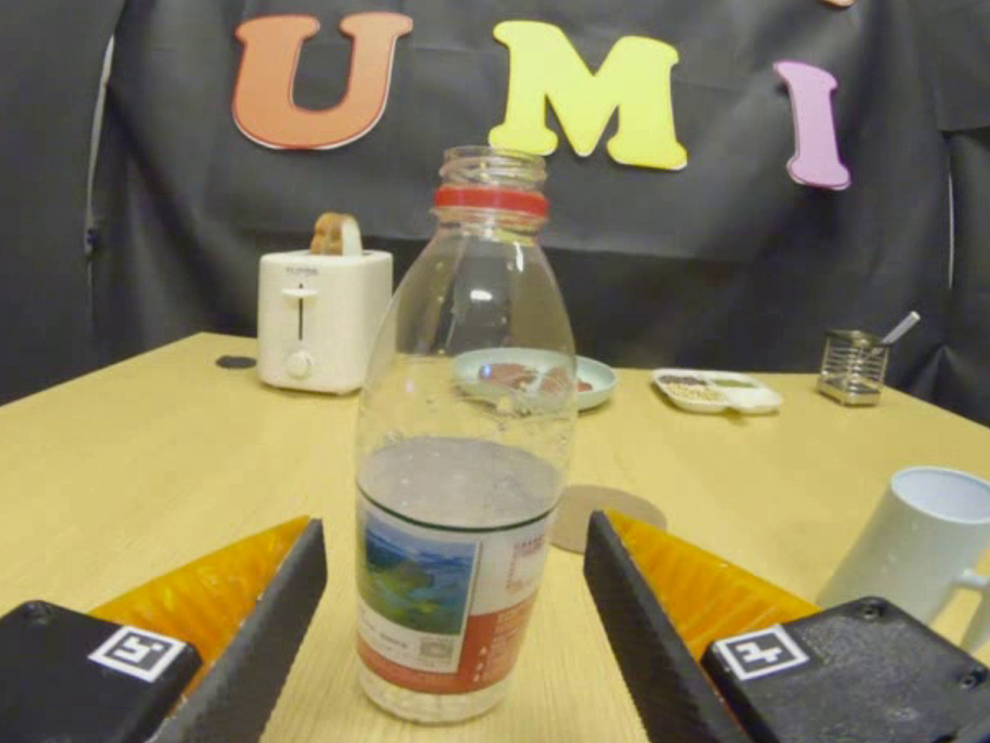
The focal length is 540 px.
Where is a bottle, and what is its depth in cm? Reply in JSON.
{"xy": [464, 433], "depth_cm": 13.1}
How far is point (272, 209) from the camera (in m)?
0.808
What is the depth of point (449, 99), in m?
0.806
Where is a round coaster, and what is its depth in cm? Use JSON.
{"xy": [581, 499], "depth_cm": 35.6}
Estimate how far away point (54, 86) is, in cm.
63.7
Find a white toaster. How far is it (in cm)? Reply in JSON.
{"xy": [318, 289], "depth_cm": 53.1}
